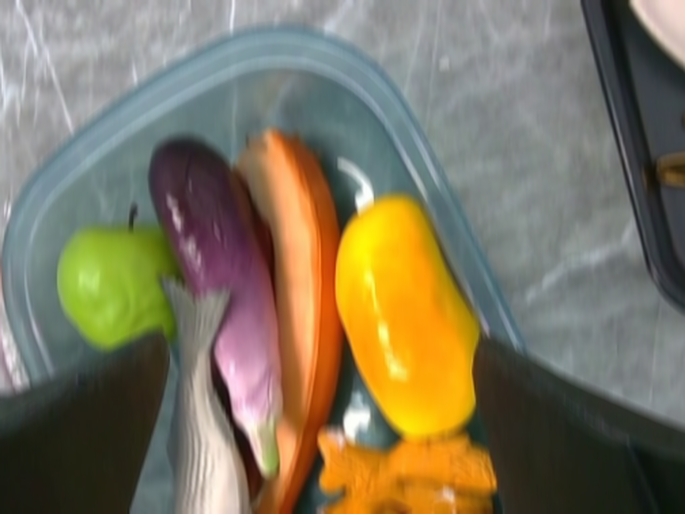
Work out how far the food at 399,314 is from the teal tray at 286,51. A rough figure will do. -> About 125 millimetres, straight-line.
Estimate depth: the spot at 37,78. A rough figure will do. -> The camera is 381 millimetres from the spot at 37,78.
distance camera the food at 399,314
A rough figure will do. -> Maybe 246 millimetres.
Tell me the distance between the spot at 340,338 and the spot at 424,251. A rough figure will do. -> Straight line: 71 millimetres.
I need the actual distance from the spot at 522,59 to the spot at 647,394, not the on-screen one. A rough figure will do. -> Best guess: 177 millimetres.
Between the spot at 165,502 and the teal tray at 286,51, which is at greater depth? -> That's the spot at 165,502.
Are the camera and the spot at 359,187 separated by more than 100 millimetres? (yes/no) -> Yes
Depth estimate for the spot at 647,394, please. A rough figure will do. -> That's 259 millimetres.
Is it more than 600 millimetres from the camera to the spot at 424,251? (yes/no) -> No
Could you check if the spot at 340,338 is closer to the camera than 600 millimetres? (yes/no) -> Yes
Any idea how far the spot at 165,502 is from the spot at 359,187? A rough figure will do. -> Close to 261 millimetres.
